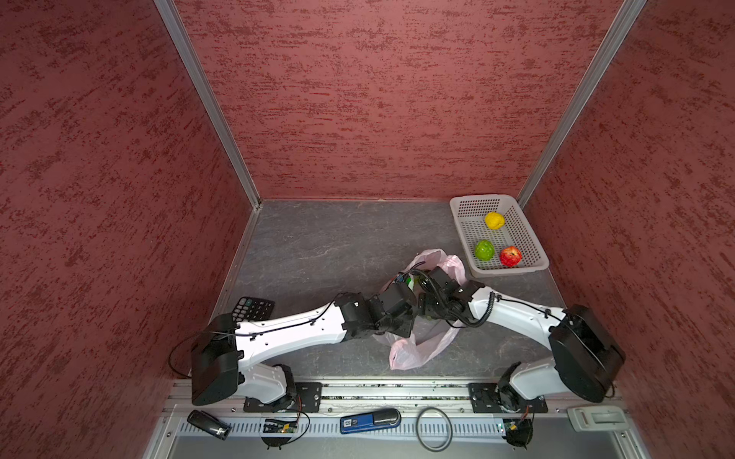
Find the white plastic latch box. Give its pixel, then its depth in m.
(586, 419), 0.698 m
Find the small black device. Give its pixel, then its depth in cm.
(215, 427), 68.2 cm
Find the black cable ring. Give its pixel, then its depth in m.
(431, 408), 0.732 m
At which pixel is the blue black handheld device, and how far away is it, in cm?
(378, 418), 67.5 cm
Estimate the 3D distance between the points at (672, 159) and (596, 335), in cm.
49.9
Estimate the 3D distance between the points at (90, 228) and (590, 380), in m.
0.935
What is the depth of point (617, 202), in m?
0.782
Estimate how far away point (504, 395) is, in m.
0.665
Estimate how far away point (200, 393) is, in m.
0.413
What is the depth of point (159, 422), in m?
0.720
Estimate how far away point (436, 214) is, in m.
1.206
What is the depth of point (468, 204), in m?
1.132
